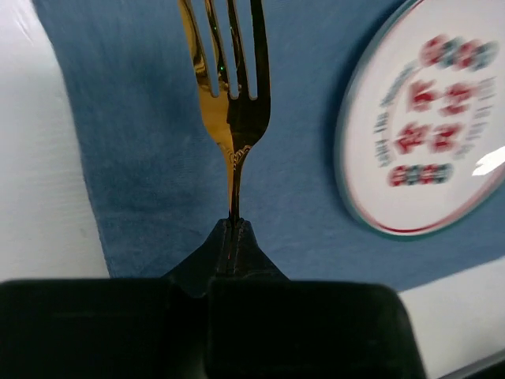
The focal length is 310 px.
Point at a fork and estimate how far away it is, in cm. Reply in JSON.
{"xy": [235, 120], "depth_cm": 12.0}
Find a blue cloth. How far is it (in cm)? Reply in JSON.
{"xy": [155, 175], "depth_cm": 19.0}
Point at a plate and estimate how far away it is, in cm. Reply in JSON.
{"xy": [420, 144], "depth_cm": 25.2}
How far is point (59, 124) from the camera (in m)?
0.166
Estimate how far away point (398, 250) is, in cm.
29.8
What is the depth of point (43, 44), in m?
0.150
